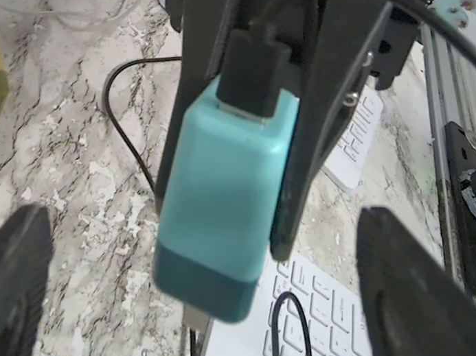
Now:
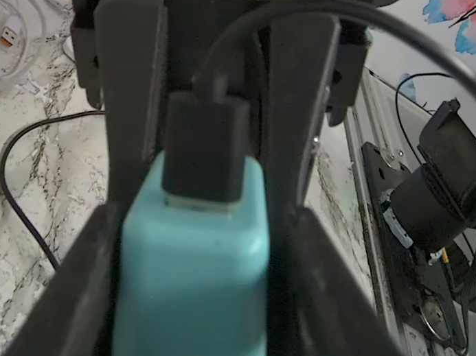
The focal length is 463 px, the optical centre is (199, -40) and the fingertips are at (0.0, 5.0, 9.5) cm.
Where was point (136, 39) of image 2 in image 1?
out of view
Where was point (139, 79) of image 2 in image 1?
[212, 15]
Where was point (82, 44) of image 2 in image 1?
out of view
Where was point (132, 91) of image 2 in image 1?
[206, 22]
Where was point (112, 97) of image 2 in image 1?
[190, 24]
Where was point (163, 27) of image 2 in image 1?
out of view
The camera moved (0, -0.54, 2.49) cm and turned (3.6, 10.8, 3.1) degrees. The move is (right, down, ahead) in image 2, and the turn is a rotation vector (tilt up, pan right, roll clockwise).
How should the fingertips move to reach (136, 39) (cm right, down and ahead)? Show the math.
Same point in image 1: out of view, so can't triangulate
Depth ≈ 12.1 cm
Right of the camera ≈ -1.6 cm
Down from the camera ≈ 1.9 cm
Offset = (right, down, depth) − fingertips = (-1.6, 1.9, 12.1) − (0.0, 5.0, 9.5) = (-1.6, -3.1, 2.6) cm
Would the fingertips close on that exact spot? no
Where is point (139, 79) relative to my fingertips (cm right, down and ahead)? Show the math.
Same point in image 1: (212, 15)
Lens distortion: small, but non-square pixels can throw off triangulation
Depth ≈ 11.6 cm
Right of the camera ≈ -1.5 cm
Down from the camera ≈ 2.8 cm
Offset = (right, down, depth) − fingertips = (-1.5, 2.8, 11.6) − (0.0, 5.0, 9.5) = (-1.5, -2.2, 2.1) cm
Would the fingertips close on that exact spot? no
